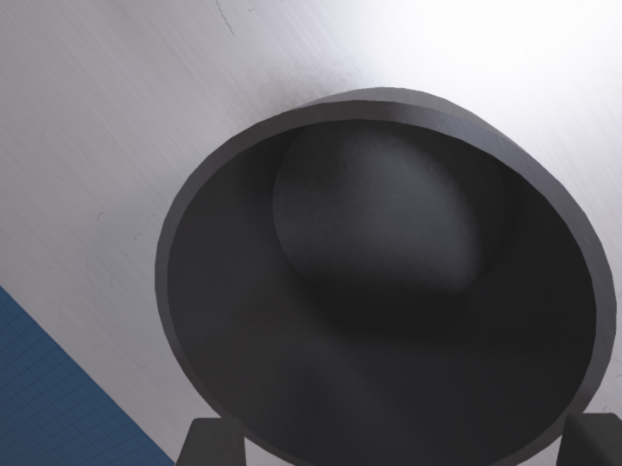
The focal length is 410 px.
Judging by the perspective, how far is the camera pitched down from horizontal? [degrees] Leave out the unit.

63

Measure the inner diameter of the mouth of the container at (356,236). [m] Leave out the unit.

0.115

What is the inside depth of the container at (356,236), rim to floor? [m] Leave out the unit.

0.092

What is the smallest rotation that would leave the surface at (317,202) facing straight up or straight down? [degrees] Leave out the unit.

0

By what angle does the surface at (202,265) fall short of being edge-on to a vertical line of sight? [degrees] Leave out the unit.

1

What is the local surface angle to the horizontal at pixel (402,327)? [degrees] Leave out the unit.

86

